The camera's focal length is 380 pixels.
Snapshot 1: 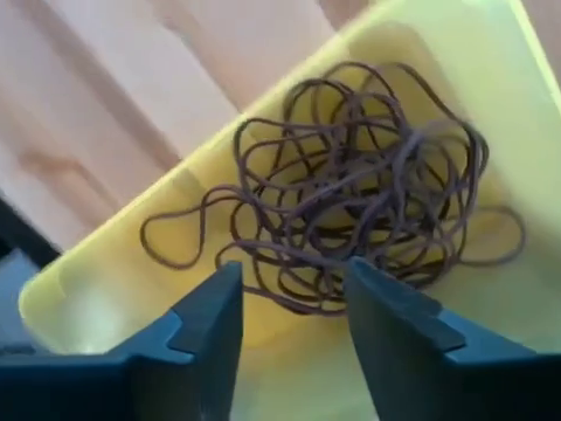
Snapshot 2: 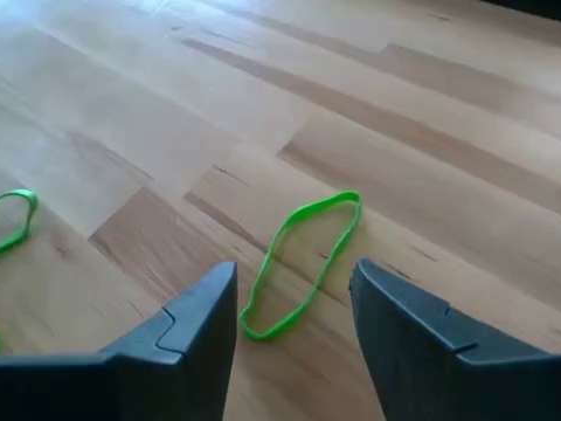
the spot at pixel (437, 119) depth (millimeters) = 202
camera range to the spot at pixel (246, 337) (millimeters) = 147
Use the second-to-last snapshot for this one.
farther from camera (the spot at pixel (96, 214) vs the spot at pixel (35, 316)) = spot at pixel (96, 214)
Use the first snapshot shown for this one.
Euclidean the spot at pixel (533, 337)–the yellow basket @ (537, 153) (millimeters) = 69
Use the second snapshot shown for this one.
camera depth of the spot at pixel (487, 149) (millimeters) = 190
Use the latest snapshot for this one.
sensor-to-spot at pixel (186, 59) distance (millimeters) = 243
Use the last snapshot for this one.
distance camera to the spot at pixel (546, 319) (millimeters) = 145
